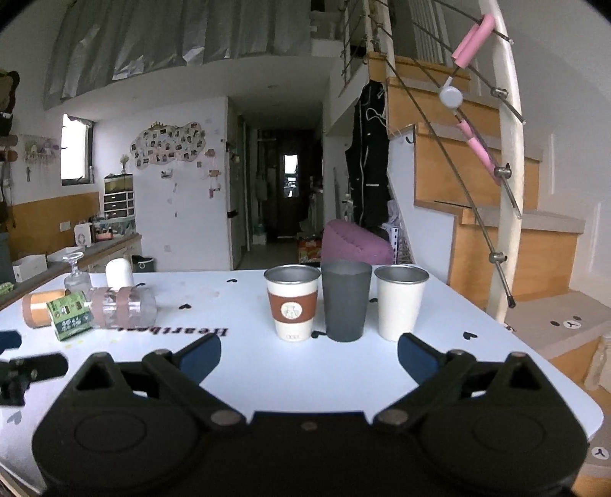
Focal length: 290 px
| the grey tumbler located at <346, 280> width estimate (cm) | 6.3 |
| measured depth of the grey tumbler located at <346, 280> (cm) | 38.0 |
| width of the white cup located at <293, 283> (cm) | 6.7 |
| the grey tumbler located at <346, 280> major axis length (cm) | 12.3 |
